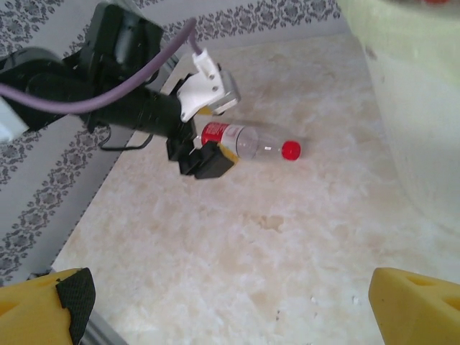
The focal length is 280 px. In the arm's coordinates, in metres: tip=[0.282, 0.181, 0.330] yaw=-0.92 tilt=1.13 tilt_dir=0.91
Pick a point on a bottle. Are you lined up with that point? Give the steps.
Bottle: at (251, 140)
Spot straight below the gripper: below the picture
Offset right in the picture ≈ -0.098 m
Offset up in the picture ≈ 0.309 m
Picture right, in the arm's axes = (cos(yaw), sin(yaw)) = (cos(-0.92), sin(-0.92)) = (0.606, -0.796)
Picture up, in the arm's axes = (-sin(yaw), cos(yaw)) = (0.796, 0.606)
Move = offset right * picture right + offset up * picture up = -0.098 * (0.606, -0.796) + 0.309 * (0.796, 0.606) = (0.187, 0.265) m
Target = tip + move = (0.282, 0.181) + (0.187, 0.265) = (0.469, 0.446) m
Length of the move = sqrt(0.187^2 + 0.265^2) = 0.324 m
Lined up (within 0.02 m)? 0.324 >= 0.02, so no
